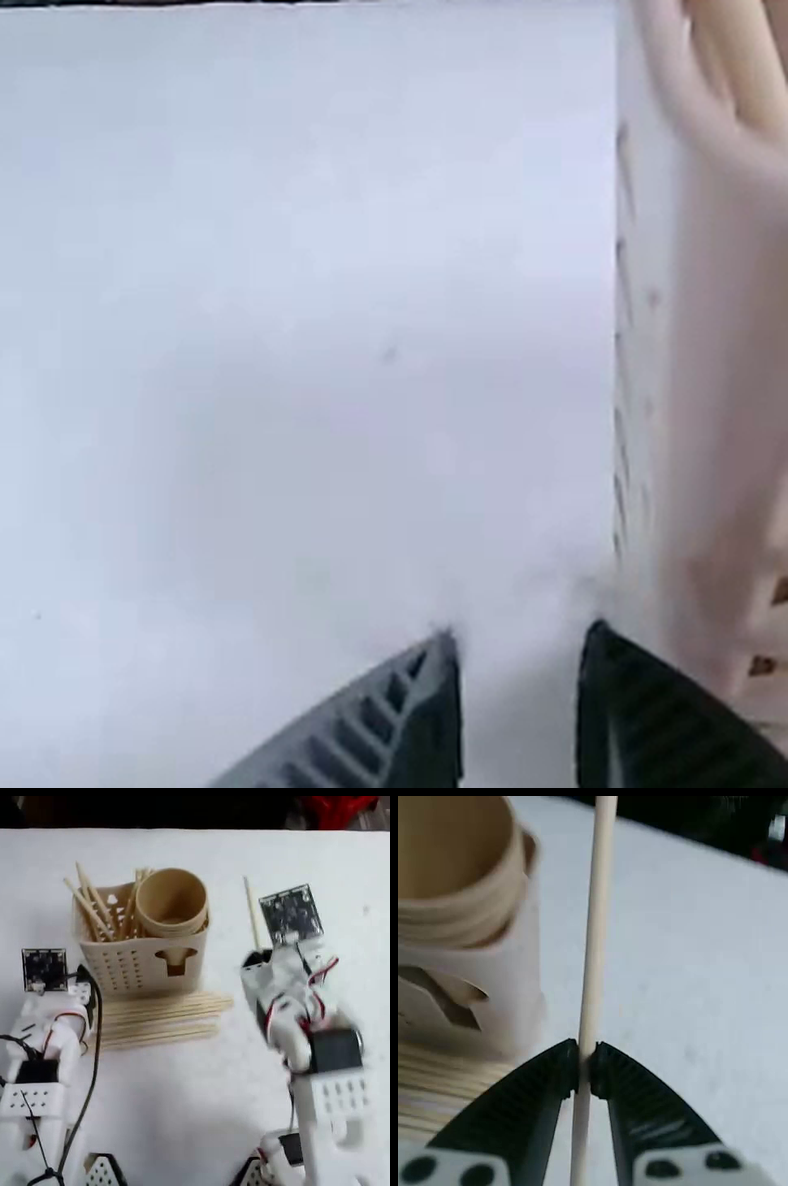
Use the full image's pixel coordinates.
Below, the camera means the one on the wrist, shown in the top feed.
From the look of it, the point at column 509, row 536 is 0.244 m from the camera.
A string stretched from the point at column 758, row 345 to the point at column 700, row 372 would measure 0.009 m.
Straight-line distance, the point at column 517, row 54 to the point at column 287, row 704: 0.240 m.
